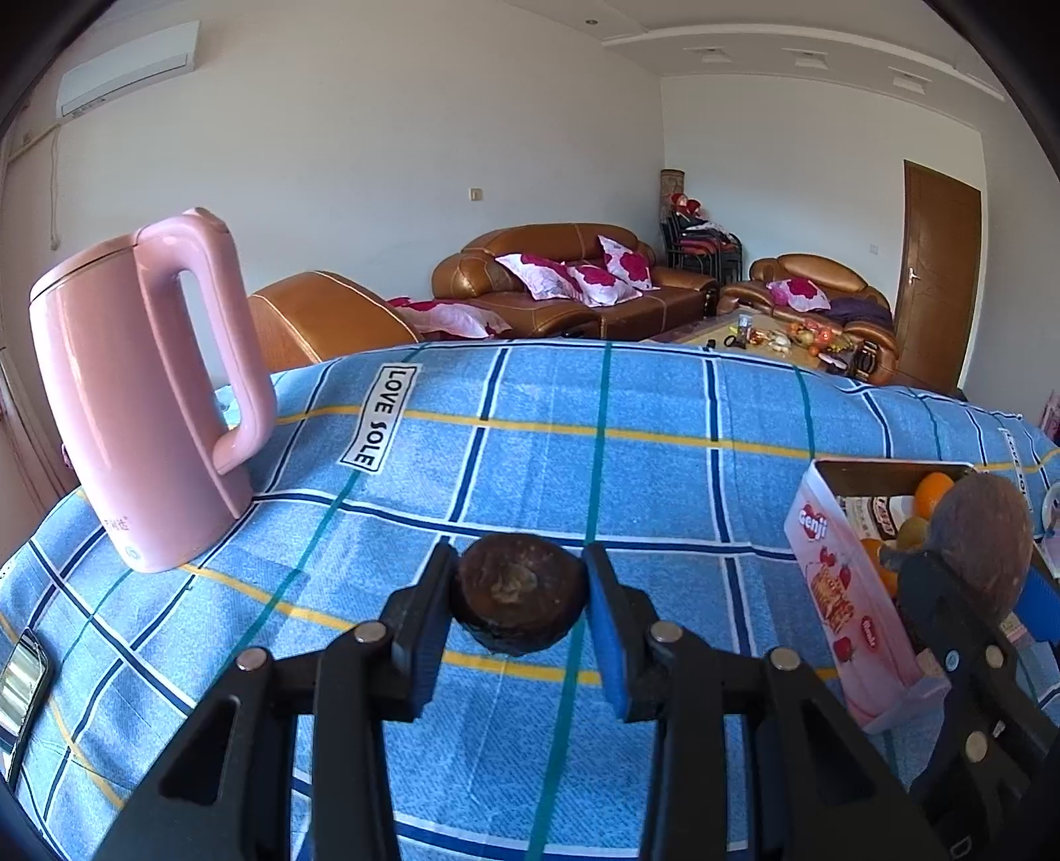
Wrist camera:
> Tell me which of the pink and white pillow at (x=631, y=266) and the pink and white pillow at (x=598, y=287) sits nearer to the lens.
pink and white pillow at (x=598, y=287)
